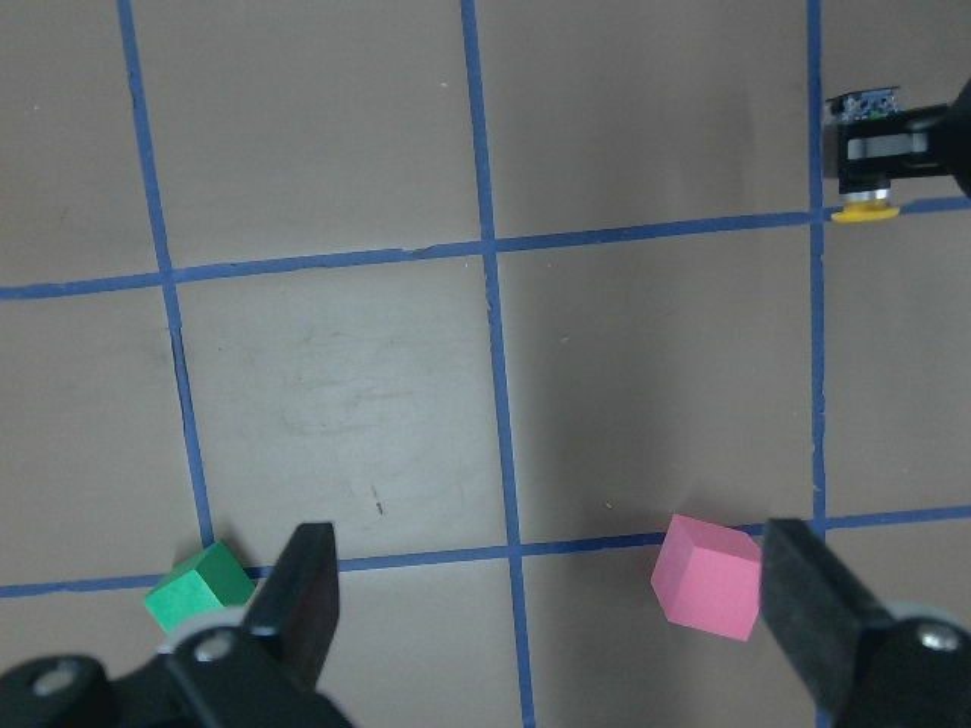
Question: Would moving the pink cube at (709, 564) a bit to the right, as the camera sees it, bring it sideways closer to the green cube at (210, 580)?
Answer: no

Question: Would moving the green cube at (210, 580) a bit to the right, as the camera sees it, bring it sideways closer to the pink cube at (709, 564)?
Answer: yes

